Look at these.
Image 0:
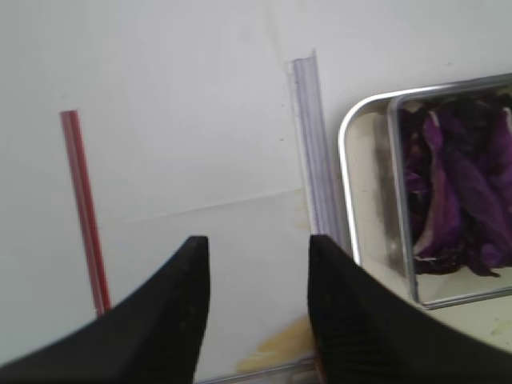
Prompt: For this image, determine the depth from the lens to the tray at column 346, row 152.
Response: 0.285m

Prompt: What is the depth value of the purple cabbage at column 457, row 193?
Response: 0.256m

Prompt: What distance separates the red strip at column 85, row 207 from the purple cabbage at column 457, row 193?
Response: 0.254m

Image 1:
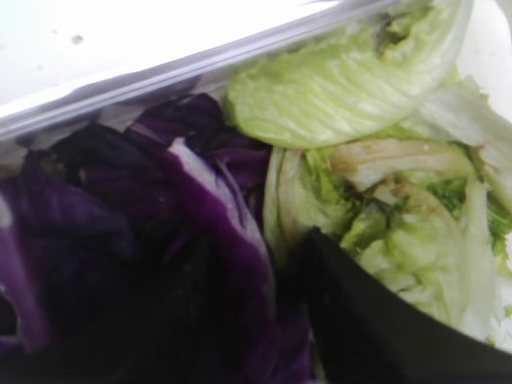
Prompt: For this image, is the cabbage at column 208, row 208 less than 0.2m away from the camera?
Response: yes

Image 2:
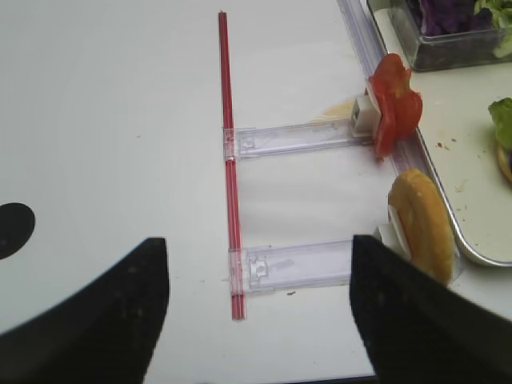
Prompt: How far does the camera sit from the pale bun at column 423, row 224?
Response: 0.262m

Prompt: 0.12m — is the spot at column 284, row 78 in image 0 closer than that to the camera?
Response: no

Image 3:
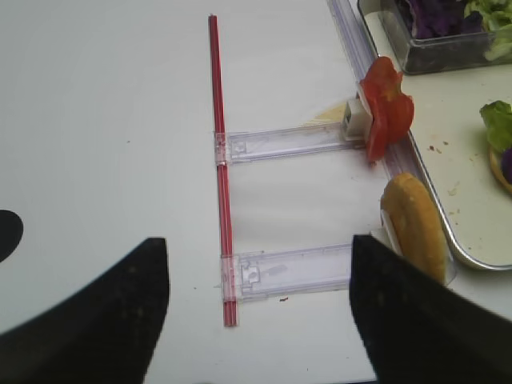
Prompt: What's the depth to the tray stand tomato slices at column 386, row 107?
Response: 0.363m

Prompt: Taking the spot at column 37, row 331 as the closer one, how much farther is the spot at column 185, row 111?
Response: 0.372m

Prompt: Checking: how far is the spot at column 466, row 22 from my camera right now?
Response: 0.437m

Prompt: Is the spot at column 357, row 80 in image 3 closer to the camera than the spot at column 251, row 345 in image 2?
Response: no

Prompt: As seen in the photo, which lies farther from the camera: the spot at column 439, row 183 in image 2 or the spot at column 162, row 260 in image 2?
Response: the spot at column 439, row 183 in image 2

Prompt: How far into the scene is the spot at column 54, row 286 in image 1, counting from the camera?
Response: 0.099m

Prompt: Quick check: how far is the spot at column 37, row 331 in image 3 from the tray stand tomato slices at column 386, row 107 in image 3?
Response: 0.346m

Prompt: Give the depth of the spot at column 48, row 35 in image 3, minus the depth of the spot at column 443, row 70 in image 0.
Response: 0.245m

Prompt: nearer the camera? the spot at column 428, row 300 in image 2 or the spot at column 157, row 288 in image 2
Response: the spot at column 428, row 300 in image 2

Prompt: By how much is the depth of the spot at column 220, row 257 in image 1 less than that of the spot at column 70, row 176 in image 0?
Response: 0.164m

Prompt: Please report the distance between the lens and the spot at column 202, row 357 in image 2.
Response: 0.304m

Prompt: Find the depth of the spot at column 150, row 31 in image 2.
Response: 0.525m

